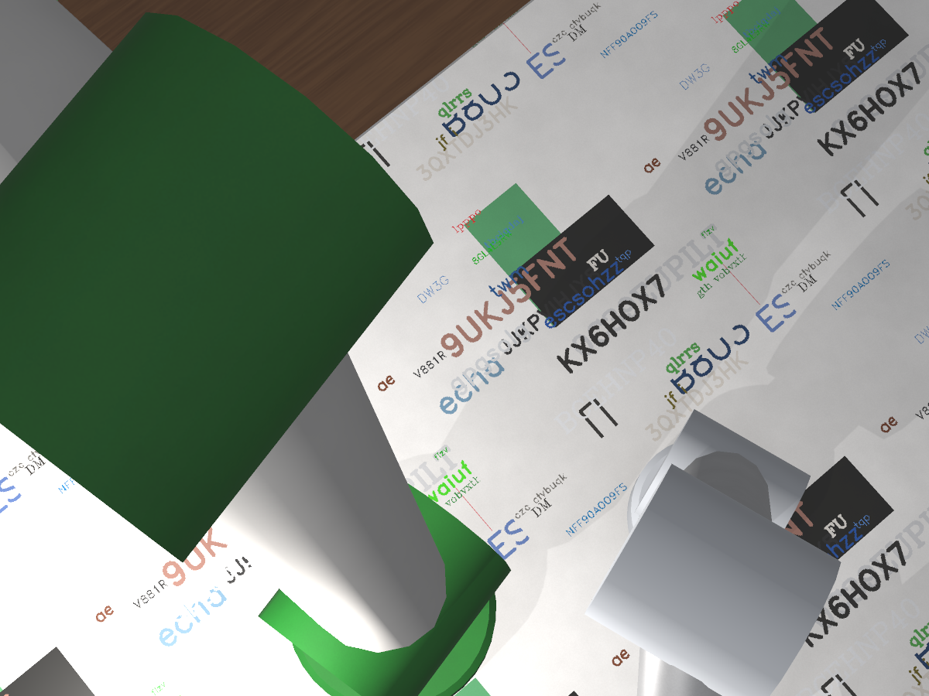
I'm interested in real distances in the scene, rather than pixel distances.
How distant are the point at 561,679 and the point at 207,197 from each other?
2.328 ft

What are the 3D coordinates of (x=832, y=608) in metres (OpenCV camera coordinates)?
(0.218, 0.154, 1.080)

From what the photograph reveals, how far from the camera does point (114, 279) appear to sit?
405 millimetres

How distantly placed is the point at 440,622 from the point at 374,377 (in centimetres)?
22.2

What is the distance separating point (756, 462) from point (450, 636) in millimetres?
188

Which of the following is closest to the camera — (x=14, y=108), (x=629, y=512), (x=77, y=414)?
(x=77, y=414)

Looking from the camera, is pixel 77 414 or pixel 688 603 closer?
pixel 77 414

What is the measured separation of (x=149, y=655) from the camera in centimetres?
107.4

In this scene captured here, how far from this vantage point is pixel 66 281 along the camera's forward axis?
0.405 m

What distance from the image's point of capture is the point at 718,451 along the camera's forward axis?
97.2 cm

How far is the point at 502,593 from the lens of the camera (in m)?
1.082

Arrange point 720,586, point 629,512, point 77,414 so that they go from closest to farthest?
point 77,414 → point 720,586 → point 629,512

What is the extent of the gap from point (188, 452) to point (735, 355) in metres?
0.737

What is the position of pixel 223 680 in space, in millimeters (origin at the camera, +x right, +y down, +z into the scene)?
(-141, 195, 1071)

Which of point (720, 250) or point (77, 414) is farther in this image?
point (720, 250)

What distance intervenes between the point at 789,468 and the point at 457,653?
0.218 meters

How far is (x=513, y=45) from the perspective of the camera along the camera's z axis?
3.809 feet

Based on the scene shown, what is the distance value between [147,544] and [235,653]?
0.278 feet

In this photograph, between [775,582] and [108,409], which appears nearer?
[108,409]

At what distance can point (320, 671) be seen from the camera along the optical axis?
103.8 centimetres

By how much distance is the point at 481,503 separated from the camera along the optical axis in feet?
3.591

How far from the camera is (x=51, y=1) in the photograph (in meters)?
0.541

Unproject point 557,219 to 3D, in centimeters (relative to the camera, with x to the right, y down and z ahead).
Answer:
(5.7, -8.0, 113.5)
